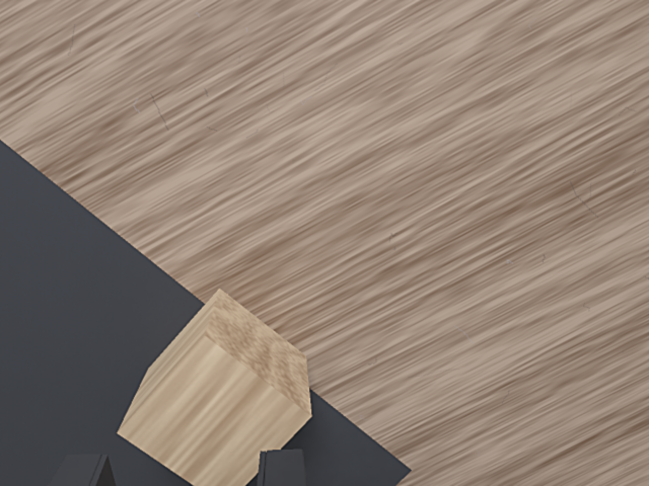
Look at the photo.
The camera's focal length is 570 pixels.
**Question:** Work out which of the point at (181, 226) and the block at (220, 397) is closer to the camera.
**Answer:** Of the block at (220, 397) and the point at (181, 226), the one nearer the lens is the block at (220, 397).

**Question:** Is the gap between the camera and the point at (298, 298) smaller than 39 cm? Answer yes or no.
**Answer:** yes

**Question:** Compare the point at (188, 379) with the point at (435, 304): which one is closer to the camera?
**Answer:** Measured from the camera, the closer of the point at (188, 379) and the point at (435, 304) is the point at (188, 379).

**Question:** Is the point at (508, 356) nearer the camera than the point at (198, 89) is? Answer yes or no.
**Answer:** no

